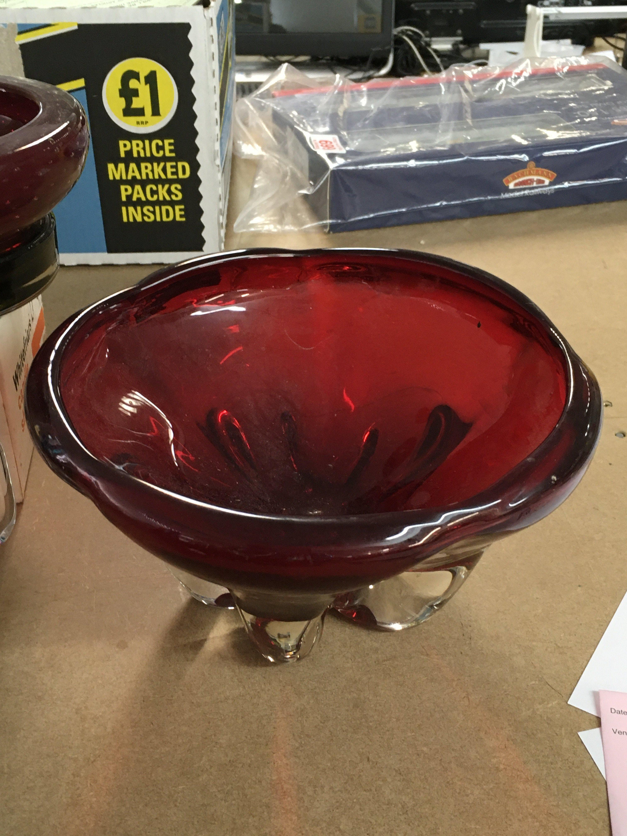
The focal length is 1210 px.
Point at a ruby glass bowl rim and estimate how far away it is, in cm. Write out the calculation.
Position in the image: (448, 515)
Edges: (30, 373), (598, 435)
Span in pixels = sqrt((598 - 30)**2 + (435 - 373)**2) = 571 px
Physical span ~ 20.0 cm
Depth = focal length * physical span / span in pixels = 1210 * 20.0 / 571 = 42.4 cm
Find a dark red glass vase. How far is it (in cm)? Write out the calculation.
Position in the image: (315, 425)
Edges: (31, 421), (595, 433)
Span in pixels = sqrt((595 - 31)**2 + (433 - 421)**2) = 564 px
Physical span ~ 23.5 cm
Depth = focal length * physical span / span in pixels = 1210 * 23.5 / 564 = 50.4 cm
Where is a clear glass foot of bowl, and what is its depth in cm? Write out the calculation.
Position in the image: (405, 596)
Edges: (345, 618), (482, 553)
Span in pixels = sqrt((482 - 345)**2 + (618 - 553)**2) = 152 px
Physical span ~ 6.9 cm
Depth = focal length * physical span / span in pixels = 1210 * 6.9 / 152 = 54.9 cm
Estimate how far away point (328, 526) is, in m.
0.383
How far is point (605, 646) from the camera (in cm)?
54.6
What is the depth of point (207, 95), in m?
0.771
